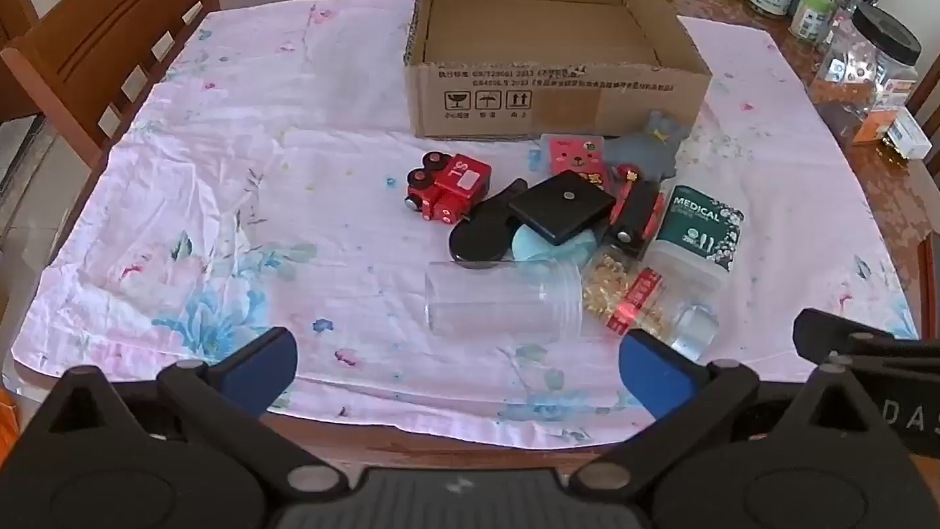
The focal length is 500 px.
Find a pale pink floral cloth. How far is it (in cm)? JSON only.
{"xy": [245, 208], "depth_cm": 36.3}
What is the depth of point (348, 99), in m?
0.44
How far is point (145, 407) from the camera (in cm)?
8.1
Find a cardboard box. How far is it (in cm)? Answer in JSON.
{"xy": [517, 46], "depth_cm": 48.1}
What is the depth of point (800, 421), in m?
0.06
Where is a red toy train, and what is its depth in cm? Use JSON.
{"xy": [448, 187], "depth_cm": 34.6}
